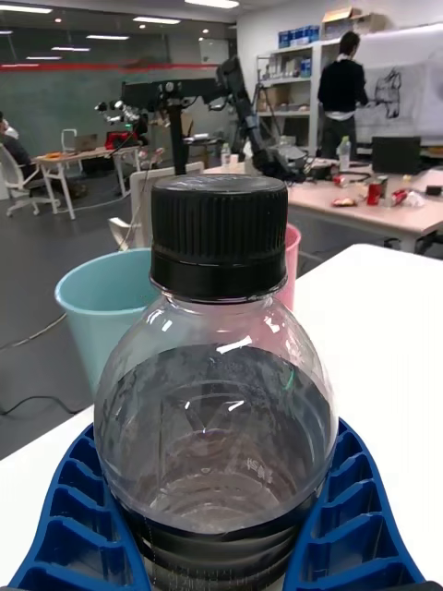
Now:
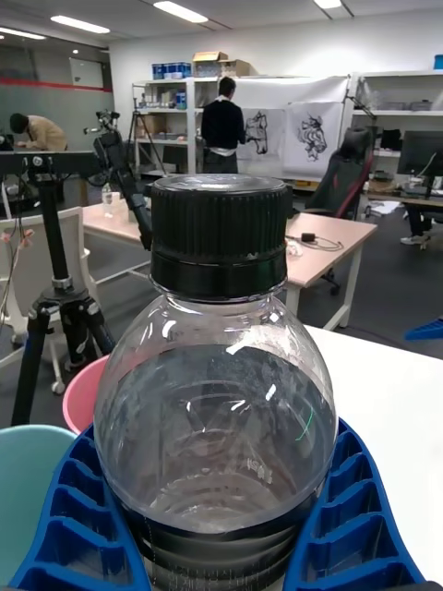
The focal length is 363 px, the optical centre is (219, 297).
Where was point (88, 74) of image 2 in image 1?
[215, 53]
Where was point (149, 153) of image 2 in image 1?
[270, 127]
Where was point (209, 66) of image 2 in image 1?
[339, 26]
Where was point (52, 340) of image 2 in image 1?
hidden
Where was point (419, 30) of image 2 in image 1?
out of view
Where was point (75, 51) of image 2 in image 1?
[205, 30]
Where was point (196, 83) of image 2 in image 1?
[323, 47]
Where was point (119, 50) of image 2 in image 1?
[246, 23]
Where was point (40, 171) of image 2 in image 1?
[171, 96]
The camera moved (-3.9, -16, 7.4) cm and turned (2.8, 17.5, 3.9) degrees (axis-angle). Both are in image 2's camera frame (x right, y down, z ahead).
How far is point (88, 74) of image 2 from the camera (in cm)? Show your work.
Same point in image 1: (215, 53)
Lens distortion: small
Corrected for the turn = (215, 53) rotated by (-2.8, -17.5, -3.9) degrees = (85, 69)
Shift in y = 69 - 74 = -5 px, too small to triangulate
Estimated depth ≈ 711.1 cm
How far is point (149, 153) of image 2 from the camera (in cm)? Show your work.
Same point in image 1: (270, 127)
Lens distortion: small
Corrected for the turn = (270, 127) rotated by (-2.8, -17.5, -3.9) degrees = (147, 148)
Shift in y = 148 - 153 = -5 px, too small to triangulate
Estimated depth ≈ 750.3 cm
